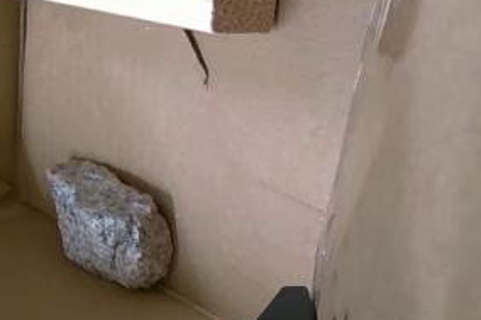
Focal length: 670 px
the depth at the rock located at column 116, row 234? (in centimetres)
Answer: 27.6 centimetres
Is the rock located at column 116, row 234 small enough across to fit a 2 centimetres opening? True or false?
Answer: false
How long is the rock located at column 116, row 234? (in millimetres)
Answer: 64 millimetres
